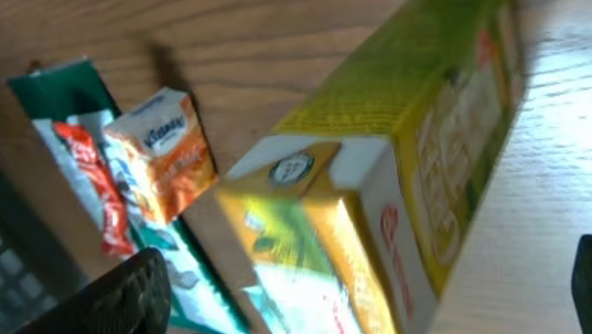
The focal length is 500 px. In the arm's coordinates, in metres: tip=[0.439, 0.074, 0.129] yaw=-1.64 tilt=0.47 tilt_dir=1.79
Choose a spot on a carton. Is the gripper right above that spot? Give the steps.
Carton: at (353, 191)
Spot straight below the gripper: (400, 216)
Error right in the image ≈ -0.007 m
Error up in the image ≈ 0.013 m
Image right, in the arm's axes = (cos(yaw), sin(yaw)) = (cos(-1.64), sin(-1.64)) = (-0.069, -0.998)
Image up, in the arm's axes = (-sin(yaw), cos(yaw)) = (0.998, -0.069)
Move = error right × image right + error up × image up = -0.007 × (-0.069, -0.998) + 0.013 × (0.998, -0.069) = (0.013, 0.006) m
Target = tip + move = (0.439, 0.074) + (0.013, 0.006) = (0.452, 0.080) m
Length of the move = √(0.013² + 0.006²) = 0.014 m
Lined up (within 0.02 m)? 0.014 < 0.02, so yes
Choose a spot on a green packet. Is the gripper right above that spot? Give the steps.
Green packet: at (63, 95)
Spot straight below the gripper: (400, 216)
Error right in the image ≈ -0.334 m
Error up in the image ≈ -0.121 m (measured in the arm's xy plane; from this camera angle, the point appears above the landing spot)
Image right, in the arm's axes = (cos(yaw), sin(yaw)) = (cos(-1.64), sin(-1.64)) = (-0.069, -0.998)
Image up, in the arm's axes = (-sin(yaw), cos(yaw)) = (0.998, -0.069)
Move = error right × image right + error up × image up = -0.334 × (-0.069, -0.998) + (-0.121) × (0.998, -0.069) = (-0.098, 0.342) m
Target = tip + move = (0.439, 0.074) + (-0.098, 0.342) = (0.341, 0.416) m
Length of the move = √((-0.098)² + 0.342²) = 0.356 m
Lined up (within 0.02 m)? 0.356 ≥ 0.02, so no
